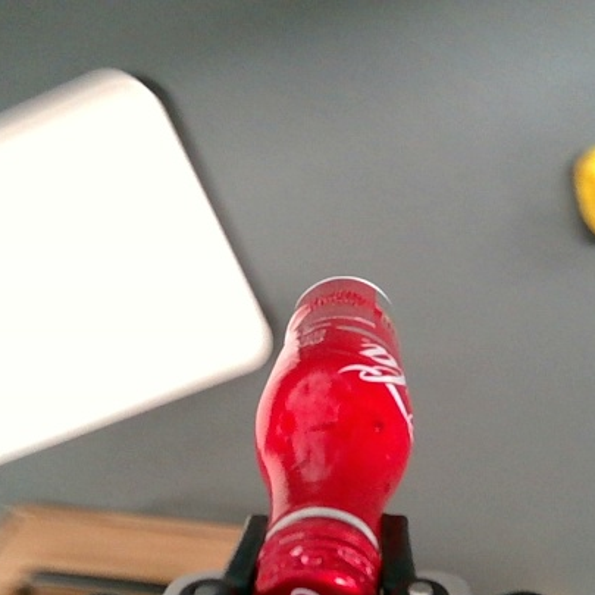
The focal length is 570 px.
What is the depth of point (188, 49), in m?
0.438
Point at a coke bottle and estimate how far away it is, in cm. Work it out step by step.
Position in the image: (334, 412)
Opposite edges: (262, 471), (402, 473)
Apparent size = √((402 − 262)² + (473 − 471)²) = 140 px
True size ≈ 4.0 cm
Distance from the camera = focal length × true size / apparent size = 570 × 4.0 / 140 = 16.3 cm
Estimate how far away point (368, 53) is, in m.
0.442
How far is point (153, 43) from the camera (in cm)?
43.6
